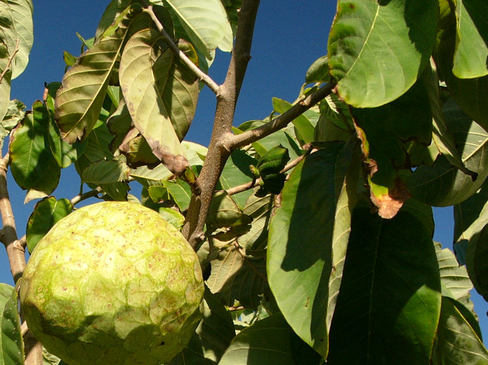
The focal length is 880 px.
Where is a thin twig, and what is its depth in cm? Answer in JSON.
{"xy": [183, 54], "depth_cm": 57.1}
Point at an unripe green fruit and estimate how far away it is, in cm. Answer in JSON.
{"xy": [112, 290], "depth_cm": 46.6}
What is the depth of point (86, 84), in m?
0.618
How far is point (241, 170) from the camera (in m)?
0.733
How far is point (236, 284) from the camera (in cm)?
71.1
